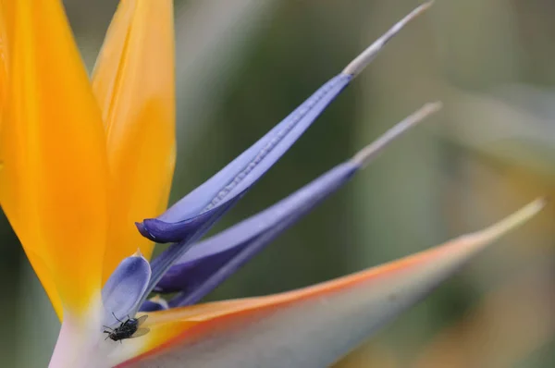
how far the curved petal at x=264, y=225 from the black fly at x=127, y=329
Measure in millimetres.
around 34 mm
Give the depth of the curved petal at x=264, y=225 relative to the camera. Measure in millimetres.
around 192 mm
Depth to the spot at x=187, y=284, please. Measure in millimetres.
around 199 mm
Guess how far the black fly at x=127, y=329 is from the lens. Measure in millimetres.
around 183 mm
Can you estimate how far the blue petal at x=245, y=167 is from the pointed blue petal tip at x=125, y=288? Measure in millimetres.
around 33 mm
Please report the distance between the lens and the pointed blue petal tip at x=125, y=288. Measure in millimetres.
around 184 mm
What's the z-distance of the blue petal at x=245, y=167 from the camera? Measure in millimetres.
around 184 mm
